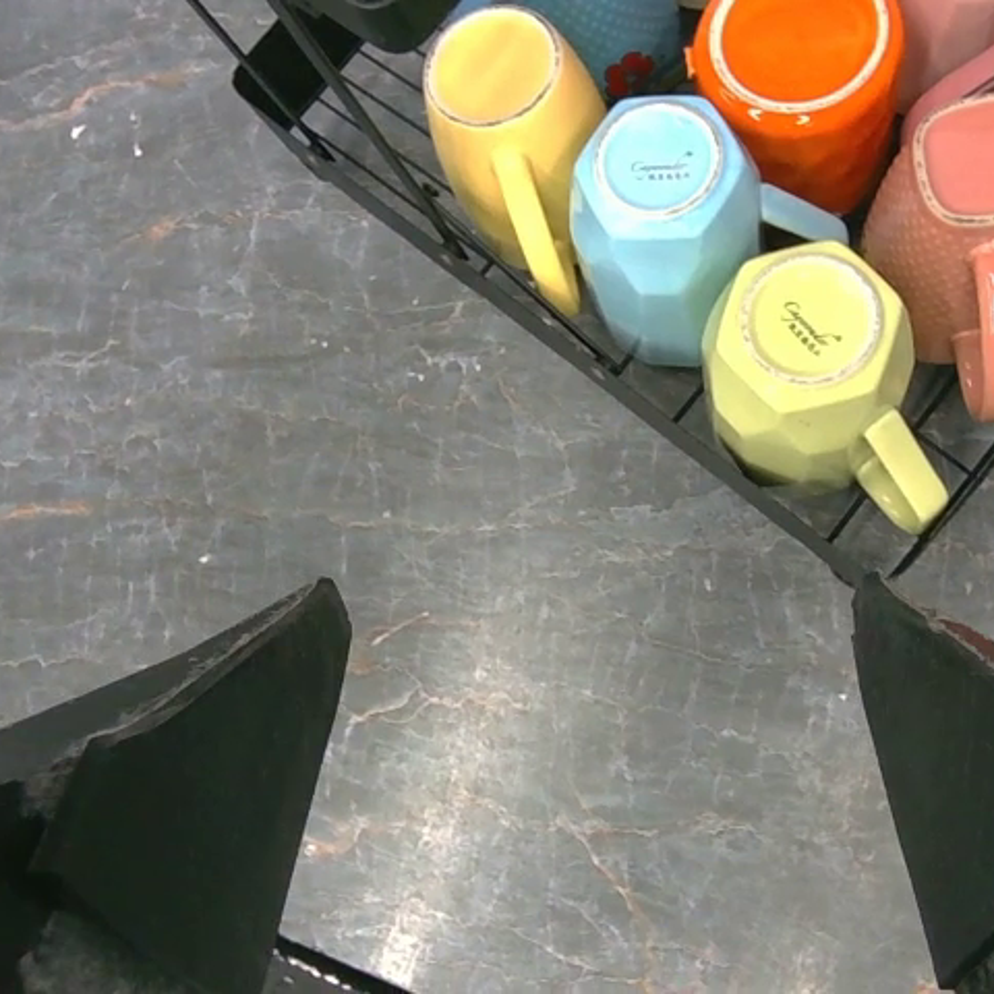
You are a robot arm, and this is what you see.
Q: If the pale yellow cup at x=808, y=346 were moved halfway toward the pink mug at x=961, y=239, would it then be right of the pink mug at x=961, y=239 in the camera's view?
a) no
b) yes
A: a)
Q: Gripper shoves the pale yellow cup at x=808, y=346 sideways, camera view: which way does it go, left or right?
a) right
b) left
A: a)
Q: Were the pink mug at x=961, y=239 swapped with the light blue cup at x=674, y=201, would the pink mug at x=961, y=239 move toward the left side of the frame?
a) no
b) yes
A: b)
